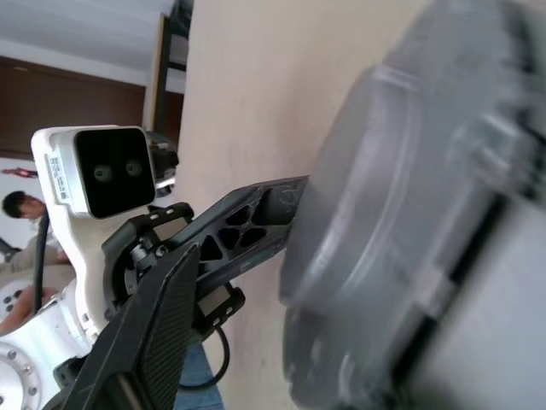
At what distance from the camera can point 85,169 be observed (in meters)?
0.136

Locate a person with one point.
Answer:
(16, 210)

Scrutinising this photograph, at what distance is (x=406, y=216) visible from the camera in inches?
2.96

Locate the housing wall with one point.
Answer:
[375, 256]

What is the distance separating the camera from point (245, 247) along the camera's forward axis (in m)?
0.109

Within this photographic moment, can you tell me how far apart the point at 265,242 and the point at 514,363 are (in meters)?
0.067

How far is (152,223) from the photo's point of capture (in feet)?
0.450

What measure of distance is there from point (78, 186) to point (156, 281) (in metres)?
0.080

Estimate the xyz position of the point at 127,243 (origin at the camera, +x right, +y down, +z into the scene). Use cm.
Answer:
(-5.6, 1.6, 13.3)

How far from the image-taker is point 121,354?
0.204 feet

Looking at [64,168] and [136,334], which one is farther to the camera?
[64,168]

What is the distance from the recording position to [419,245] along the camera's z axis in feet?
0.246

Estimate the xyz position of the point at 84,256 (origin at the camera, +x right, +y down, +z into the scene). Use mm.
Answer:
(-80, 23, 146)

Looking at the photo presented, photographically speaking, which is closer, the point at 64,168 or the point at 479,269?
the point at 479,269

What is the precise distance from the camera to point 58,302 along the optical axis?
17.1 cm

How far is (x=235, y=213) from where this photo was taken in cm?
10.6

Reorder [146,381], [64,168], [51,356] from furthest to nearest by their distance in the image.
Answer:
[51,356]
[64,168]
[146,381]
